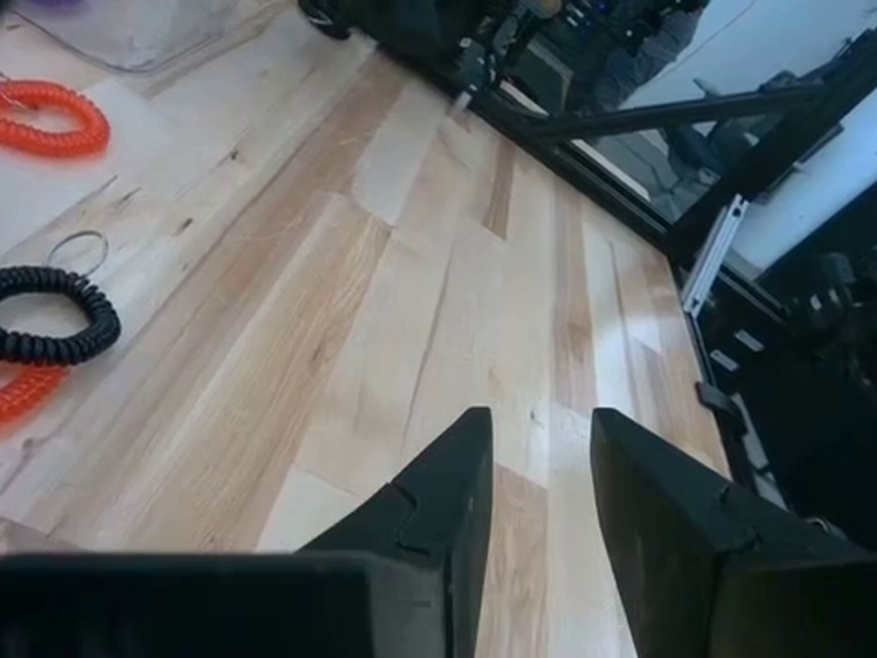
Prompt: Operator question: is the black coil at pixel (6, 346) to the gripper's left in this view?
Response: Yes.

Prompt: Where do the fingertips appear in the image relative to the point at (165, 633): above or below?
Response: In the image, the fingertips are above the point at (165, 633).

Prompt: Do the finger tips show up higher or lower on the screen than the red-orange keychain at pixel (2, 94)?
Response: In the picture, the finger tips appear lower than the red-orange keychain at pixel (2, 94).

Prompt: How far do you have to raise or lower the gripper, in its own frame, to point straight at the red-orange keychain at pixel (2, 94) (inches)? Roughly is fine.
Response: Move the gripper 3in up.

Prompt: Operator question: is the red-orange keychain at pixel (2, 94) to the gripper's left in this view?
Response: Yes.

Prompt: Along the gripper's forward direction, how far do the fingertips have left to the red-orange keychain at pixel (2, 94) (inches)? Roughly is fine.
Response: 7in along the approach axis.

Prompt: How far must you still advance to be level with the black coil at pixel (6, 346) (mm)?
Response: About 76mm along the axis.

